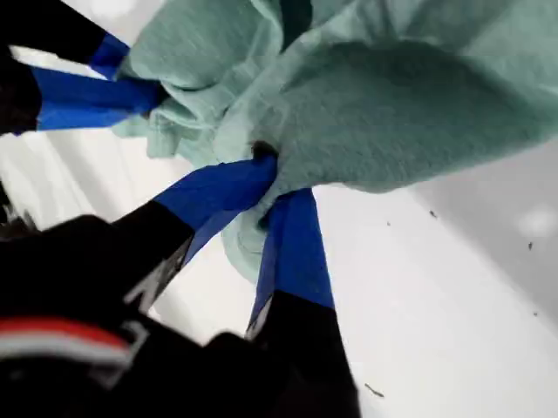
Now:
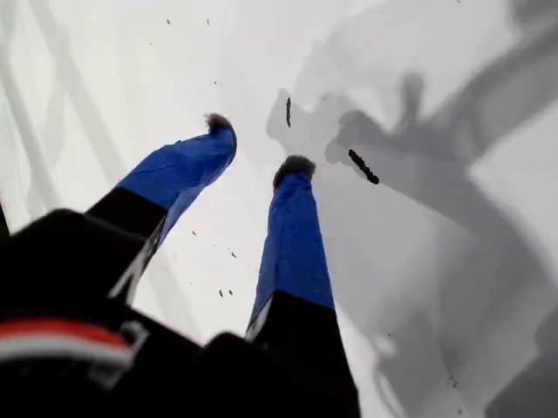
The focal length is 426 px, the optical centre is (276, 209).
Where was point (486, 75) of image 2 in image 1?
out of view
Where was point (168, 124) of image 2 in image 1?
[424, 315]
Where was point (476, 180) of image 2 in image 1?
out of view
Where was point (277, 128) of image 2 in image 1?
out of view
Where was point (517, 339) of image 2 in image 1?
out of view
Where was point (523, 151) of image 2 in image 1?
out of view
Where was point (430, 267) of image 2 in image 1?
out of view
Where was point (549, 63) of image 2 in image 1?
out of view
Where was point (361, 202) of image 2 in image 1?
out of view
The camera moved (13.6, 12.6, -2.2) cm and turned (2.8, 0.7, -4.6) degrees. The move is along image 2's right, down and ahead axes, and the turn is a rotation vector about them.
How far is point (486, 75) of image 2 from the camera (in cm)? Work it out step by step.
Match in image 1: out of view, so can't triangulate
Estimated depth ≈ 12.6 cm
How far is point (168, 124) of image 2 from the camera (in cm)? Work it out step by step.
Match in image 1: (424, 315)
Lens distortion: small
Without the rotation = (424, 315) rotated by (-2.8, -0.7, 4.6) degrees = (410, 348)
Disparity in x = 410 - 168 = 242 px
Pixels from centre = 410 - 276 = 134 px
Depth = (focal length · move right - pixels from centre · move ahead) / disparity = (426 · 13.6 - 134 · (-2.2)) / 242 = (5793.6 - (-294.8)) / 242 = 6088.4 / 242 = 25.2 cm
